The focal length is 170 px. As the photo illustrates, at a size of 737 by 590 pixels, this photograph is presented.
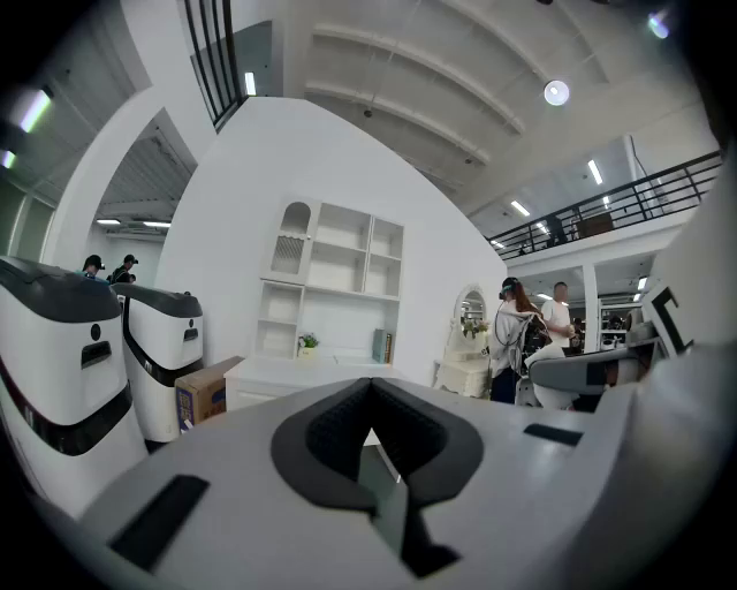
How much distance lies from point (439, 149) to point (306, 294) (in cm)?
545.5

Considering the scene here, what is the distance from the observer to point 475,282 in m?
1.863

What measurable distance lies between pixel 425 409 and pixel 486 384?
173.8cm

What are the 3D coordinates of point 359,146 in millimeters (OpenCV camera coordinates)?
(-93, -1645, 1580)

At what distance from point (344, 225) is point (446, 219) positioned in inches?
48.68

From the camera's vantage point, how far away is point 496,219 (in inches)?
180.81

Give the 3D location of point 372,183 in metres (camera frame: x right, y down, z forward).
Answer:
(0.042, -1.130, 1.579)

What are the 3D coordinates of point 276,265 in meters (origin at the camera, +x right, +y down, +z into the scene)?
(-0.592, -0.197, 1.048)

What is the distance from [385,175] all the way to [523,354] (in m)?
2.044

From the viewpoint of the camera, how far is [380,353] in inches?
50.64

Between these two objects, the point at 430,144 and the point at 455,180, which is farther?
the point at 455,180

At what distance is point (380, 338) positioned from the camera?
4.340ft

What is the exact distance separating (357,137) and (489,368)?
107.69 inches

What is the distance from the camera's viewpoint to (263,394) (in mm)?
669

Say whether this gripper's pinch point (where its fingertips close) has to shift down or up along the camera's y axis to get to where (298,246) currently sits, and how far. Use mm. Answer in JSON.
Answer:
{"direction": "up", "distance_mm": 387}

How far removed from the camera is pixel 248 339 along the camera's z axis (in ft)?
3.728

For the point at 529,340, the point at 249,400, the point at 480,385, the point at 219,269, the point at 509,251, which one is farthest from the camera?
the point at 509,251

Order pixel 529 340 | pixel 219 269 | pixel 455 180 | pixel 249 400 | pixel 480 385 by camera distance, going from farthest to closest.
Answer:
pixel 455 180 > pixel 480 385 > pixel 219 269 > pixel 529 340 > pixel 249 400

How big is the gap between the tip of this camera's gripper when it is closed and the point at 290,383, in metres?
0.801

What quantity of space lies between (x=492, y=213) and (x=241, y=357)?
257.89 inches

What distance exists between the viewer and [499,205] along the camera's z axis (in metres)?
4.026

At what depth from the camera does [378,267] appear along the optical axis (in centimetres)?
152.1

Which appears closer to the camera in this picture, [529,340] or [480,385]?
[529,340]

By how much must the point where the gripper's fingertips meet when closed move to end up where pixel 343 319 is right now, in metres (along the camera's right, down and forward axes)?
(-0.207, 0.140, 1.286)

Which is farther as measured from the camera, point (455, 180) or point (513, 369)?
point (455, 180)

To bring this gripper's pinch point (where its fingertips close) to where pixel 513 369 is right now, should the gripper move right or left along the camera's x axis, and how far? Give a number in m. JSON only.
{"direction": "right", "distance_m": 1.064}

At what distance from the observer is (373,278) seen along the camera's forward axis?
1.503 metres
